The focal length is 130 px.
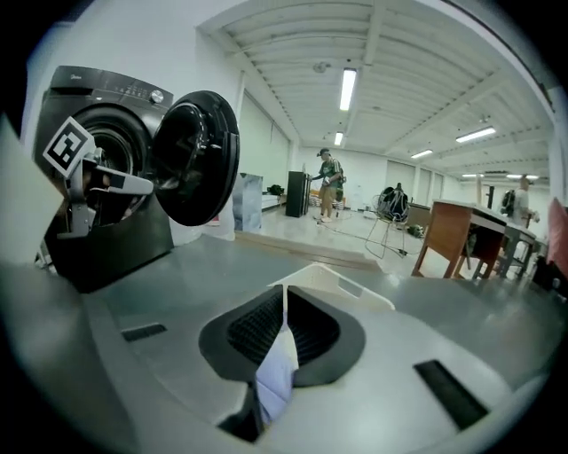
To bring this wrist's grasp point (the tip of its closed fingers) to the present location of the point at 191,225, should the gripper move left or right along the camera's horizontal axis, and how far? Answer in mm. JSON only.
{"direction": "left", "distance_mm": 331}

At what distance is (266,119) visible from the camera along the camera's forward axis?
3092 millimetres

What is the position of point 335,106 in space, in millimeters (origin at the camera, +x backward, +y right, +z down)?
(-2783, 1288, -3067)

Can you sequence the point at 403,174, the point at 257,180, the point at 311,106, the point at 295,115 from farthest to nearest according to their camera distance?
the point at 403,174 > the point at 295,115 > the point at 311,106 > the point at 257,180

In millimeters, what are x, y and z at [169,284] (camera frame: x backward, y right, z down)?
(-411, -465, 247)

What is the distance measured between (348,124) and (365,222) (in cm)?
297.8

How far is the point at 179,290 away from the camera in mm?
397

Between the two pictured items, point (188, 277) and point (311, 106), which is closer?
point (188, 277)

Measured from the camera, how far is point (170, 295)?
36.2 centimetres

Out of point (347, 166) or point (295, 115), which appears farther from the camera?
point (347, 166)

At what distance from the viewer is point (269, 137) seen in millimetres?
3469

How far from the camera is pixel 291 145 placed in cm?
518.7

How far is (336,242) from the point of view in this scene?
6.223 ft

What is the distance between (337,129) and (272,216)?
156.54 inches

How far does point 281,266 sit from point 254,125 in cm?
324.0

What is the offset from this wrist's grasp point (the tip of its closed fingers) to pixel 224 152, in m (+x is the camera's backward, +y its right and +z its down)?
(-0.190, -0.146, -0.230)

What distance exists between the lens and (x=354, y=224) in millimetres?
3150

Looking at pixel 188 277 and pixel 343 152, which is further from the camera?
pixel 343 152

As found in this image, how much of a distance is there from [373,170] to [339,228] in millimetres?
4330

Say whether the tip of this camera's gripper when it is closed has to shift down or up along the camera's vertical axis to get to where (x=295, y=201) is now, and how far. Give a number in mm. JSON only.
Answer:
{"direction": "up", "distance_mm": 552}

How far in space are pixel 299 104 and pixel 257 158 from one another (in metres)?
1.930

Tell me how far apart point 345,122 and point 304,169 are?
2.080m

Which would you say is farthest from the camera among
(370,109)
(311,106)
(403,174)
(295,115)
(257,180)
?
(403,174)

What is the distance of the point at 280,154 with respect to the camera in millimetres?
4473

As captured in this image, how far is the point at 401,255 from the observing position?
4.986ft

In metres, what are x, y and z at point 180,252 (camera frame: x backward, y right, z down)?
(-0.634, -0.595, 0.167)

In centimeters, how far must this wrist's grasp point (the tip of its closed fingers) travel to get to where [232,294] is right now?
42.7
